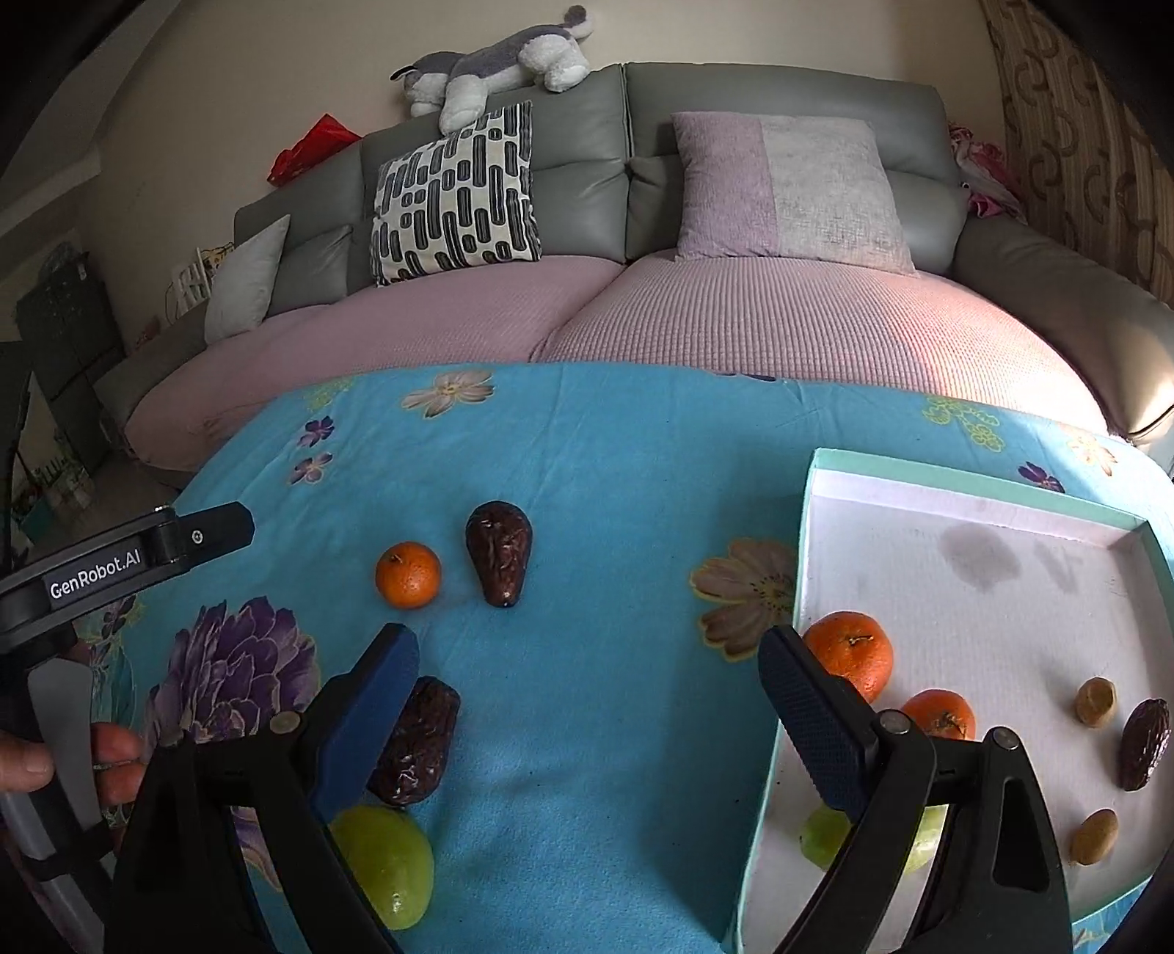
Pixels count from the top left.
**Question:** After turning this image 90 degrees to the right, is the green fruit @ (381, 842) in the top or bottom half?
1. bottom 2. top
**Answer:** 2.

**Question:** If the camera may only move in a straight line, which of the wrinkled dark brown fruit @ (499, 534) or the green fruit @ (381, 842) is the longer trip to bump?
1. the green fruit 2. the wrinkled dark brown fruit
**Answer:** 2.

